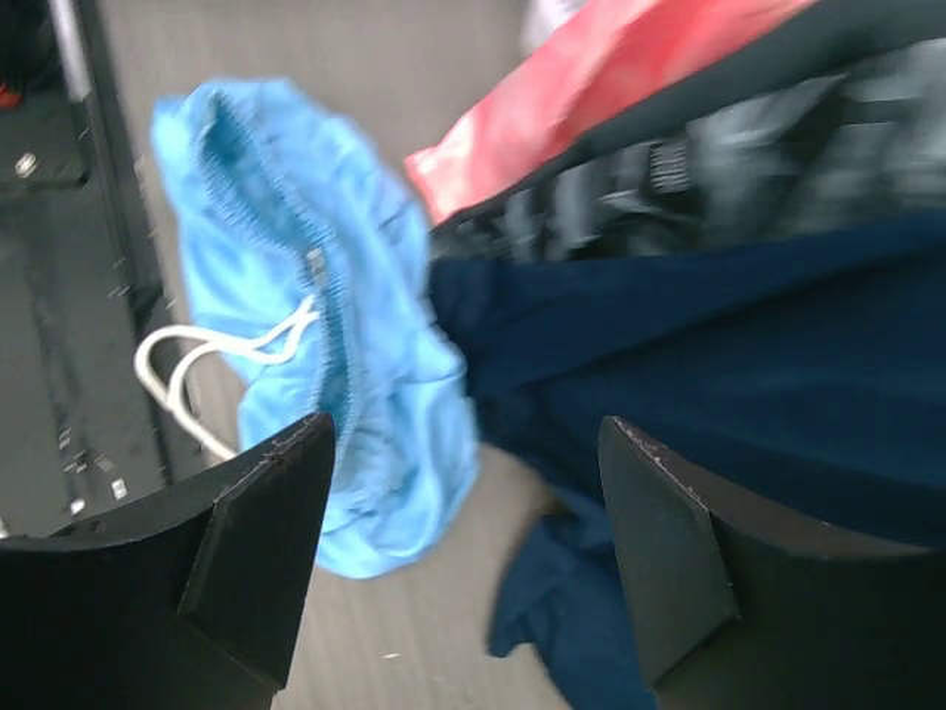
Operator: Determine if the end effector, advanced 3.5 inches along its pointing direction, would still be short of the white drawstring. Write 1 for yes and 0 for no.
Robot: 1
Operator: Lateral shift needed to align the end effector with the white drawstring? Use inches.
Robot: left: 9.1 inches
